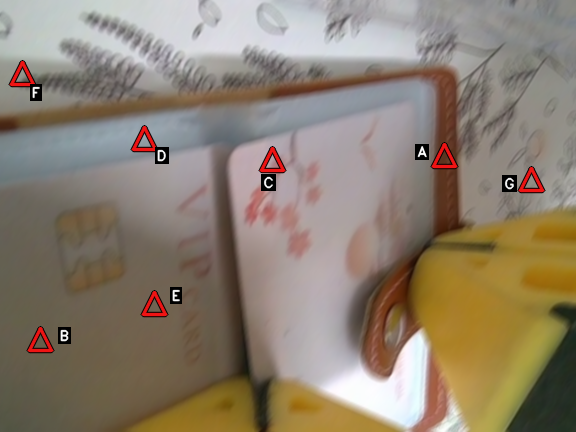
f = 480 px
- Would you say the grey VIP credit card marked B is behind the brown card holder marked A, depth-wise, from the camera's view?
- No
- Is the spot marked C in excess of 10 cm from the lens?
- No
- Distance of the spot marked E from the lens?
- 7.4 cm
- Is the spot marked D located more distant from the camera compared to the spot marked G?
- No
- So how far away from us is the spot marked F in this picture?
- 6.7 cm
